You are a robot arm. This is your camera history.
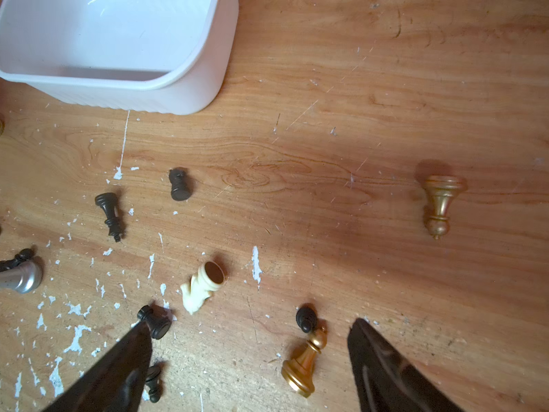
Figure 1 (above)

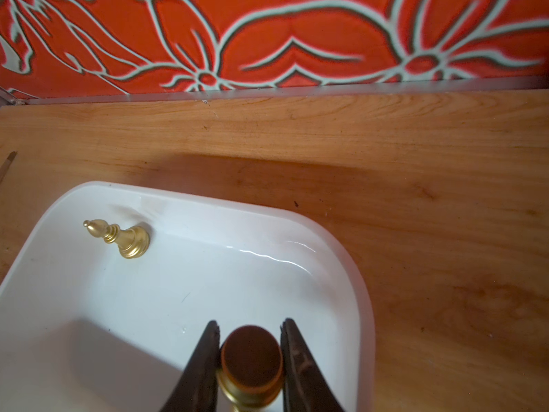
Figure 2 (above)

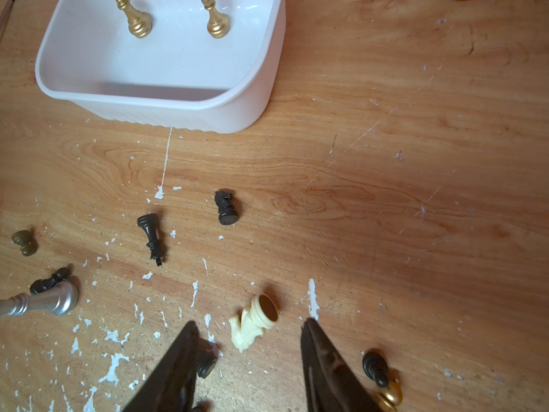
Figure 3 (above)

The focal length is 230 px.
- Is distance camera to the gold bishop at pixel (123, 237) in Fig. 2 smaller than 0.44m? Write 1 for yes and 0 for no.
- 1
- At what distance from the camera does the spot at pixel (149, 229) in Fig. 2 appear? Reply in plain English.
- I'd say 0.220m.
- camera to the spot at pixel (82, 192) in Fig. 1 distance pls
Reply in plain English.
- Roughly 0.238m.
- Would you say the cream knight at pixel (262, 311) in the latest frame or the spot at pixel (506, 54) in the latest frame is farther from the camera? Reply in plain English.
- The farther one is the spot at pixel (506, 54) in the latest frame.
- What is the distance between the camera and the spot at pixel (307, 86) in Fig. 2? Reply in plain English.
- Maybe 0.256m.
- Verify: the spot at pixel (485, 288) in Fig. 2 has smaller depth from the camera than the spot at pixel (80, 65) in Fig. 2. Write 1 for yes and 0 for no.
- 1
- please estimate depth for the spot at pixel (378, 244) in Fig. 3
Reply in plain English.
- Maybe 0.188m.
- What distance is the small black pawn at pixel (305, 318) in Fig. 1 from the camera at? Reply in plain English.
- Its depth is about 0.181m.
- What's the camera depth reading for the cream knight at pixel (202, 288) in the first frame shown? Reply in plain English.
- The camera is 0.186m from the cream knight at pixel (202, 288) in the first frame shown.
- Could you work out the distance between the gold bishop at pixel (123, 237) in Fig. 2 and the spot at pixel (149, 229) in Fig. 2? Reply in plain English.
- I get 0.028m.
